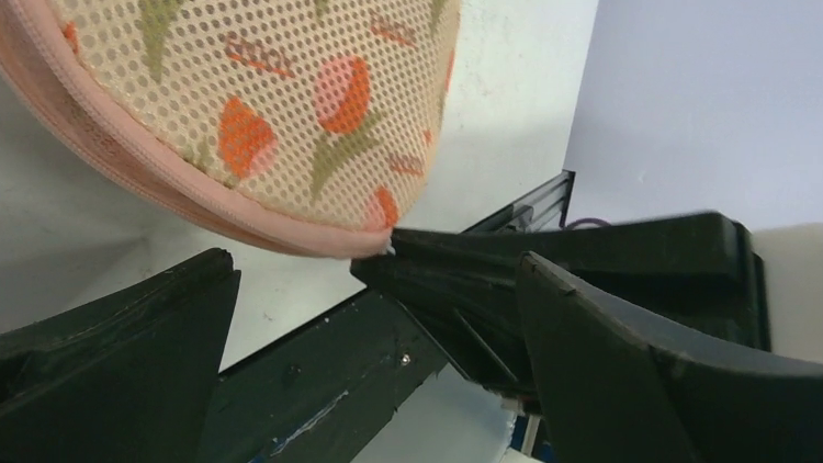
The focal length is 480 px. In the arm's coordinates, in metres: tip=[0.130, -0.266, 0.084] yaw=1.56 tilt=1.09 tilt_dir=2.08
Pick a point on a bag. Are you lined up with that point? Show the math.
Bag: at (228, 61)
Spot straight below the gripper: (364, 256)
Gap right in the picture ≈ -0.030 m
Gap up in the picture ≈ 0.063 m
Picture right, in the arm's axes = (cos(yaw), sin(yaw)) = (cos(1.56), sin(1.56)) = (0.011, 1.000)
Picture up, in the arm's axes = (-sin(yaw), cos(yaw)) = (-1.000, 0.011)
Move = gap right × picture right + gap up × picture up = -0.030 × (0.011, 1.000) + 0.063 × (-1.000, 0.011) = (-0.063, -0.029) m
Goal = tip + move = (0.130, -0.266) + (-0.063, -0.029) = (0.067, -0.295) m
Length of the move = √((-0.063)² + (-0.029)²) = 0.069 m
Lined up (within 0.02 m)? 0.069 ≥ 0.02, so no
